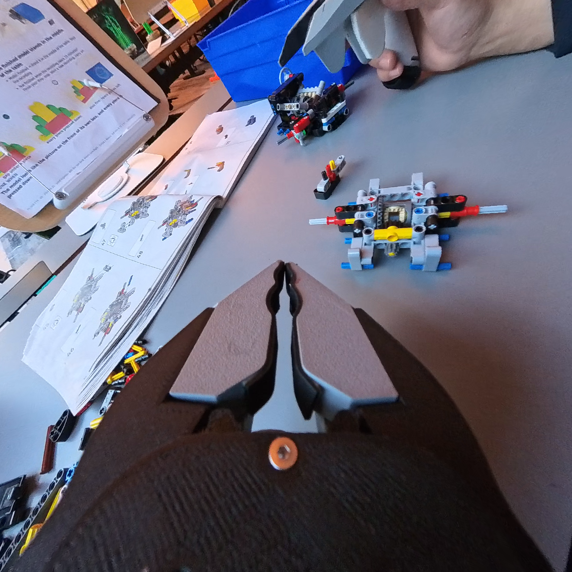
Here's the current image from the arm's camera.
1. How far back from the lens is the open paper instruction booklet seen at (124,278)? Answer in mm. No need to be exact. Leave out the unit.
299
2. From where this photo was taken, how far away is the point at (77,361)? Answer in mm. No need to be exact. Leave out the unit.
255
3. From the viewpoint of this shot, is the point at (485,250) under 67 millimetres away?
No
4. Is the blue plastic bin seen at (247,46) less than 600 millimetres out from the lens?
Yes
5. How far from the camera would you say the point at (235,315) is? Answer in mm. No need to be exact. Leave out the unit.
92
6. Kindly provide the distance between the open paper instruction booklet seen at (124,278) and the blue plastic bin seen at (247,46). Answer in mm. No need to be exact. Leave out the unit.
406
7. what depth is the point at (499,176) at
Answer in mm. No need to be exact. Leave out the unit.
183
